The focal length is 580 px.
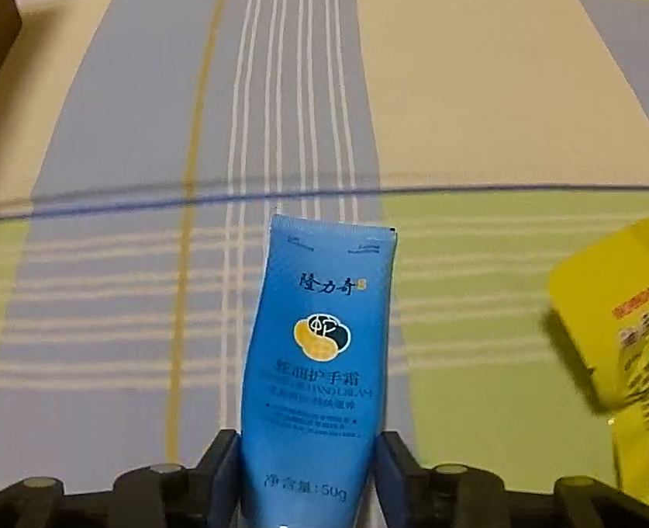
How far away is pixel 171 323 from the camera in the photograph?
19.2 cm

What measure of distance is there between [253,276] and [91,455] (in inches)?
3.26

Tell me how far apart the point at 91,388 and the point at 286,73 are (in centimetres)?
16.9

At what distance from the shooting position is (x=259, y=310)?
0.590 ft

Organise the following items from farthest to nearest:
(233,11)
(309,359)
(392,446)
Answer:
(233,11) → (309,359) → (392,446)

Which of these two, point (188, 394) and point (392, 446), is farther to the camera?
point (188, 394)

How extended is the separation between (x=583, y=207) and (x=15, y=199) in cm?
24.0

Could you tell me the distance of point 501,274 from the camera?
0.204 m

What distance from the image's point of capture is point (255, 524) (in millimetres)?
134

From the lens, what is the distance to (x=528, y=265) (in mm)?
207

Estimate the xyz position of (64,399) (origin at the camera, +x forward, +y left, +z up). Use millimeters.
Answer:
(175, 87, -44)

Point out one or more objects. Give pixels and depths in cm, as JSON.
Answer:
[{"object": "blue hand cream tube", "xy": [320, 369], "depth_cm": 16.2}]

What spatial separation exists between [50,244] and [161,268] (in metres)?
0.050

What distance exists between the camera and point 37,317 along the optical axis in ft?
0.629

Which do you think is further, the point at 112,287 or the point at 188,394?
the point at 112,287

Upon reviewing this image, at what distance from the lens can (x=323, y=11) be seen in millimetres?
295

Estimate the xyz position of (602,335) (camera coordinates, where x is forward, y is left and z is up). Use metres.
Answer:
(0.164, -0.087, -0.021)

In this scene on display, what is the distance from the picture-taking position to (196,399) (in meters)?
0.177
